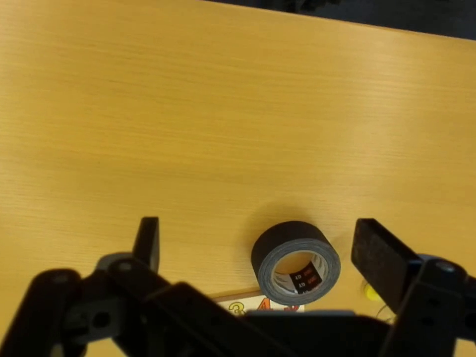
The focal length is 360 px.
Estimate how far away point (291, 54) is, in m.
0.443
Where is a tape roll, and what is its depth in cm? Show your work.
Location: (296, 288)
Opposite edges: (281, 223), (310, 302)
Apparent size = √((310 - 281)² + (302 - 223)²) = 84 px
Physical size ≈ 12.6 cm
Distance from the camera = focal length × physical size / apparent size = 360 × 12.6 / 84 = 54.0 cm
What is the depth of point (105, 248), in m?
0.548
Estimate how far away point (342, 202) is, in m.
0.531
